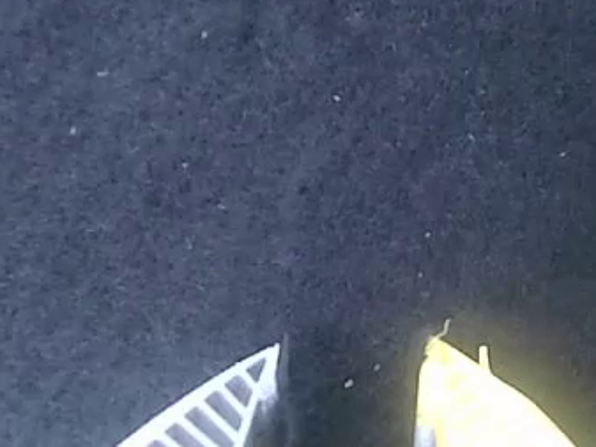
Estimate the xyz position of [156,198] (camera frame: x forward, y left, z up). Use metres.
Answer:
(0.139, 0.024, 0.004)

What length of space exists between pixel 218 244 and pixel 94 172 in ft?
0.077

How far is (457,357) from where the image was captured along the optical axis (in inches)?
4.98

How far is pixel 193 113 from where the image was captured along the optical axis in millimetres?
140

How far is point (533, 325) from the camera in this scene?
0.138 m

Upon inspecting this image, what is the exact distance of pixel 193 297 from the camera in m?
0.138

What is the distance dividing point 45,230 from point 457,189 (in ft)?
0.230

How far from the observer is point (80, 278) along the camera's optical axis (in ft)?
0.451

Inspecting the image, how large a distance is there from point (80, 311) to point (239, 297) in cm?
2.6

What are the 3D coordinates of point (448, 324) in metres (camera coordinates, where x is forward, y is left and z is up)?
(0.138, -0.026, -0.018)

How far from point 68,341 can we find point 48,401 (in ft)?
0.033

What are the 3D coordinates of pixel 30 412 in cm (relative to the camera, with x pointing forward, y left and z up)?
(13.5, 4.3, -3.1)

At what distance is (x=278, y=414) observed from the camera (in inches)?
4.57

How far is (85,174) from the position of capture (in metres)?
0.139

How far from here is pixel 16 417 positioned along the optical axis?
0.135m

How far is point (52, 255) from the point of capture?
0.138m

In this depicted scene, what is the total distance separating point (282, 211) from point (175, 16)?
38mm

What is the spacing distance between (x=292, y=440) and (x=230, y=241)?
3.5 centimetres
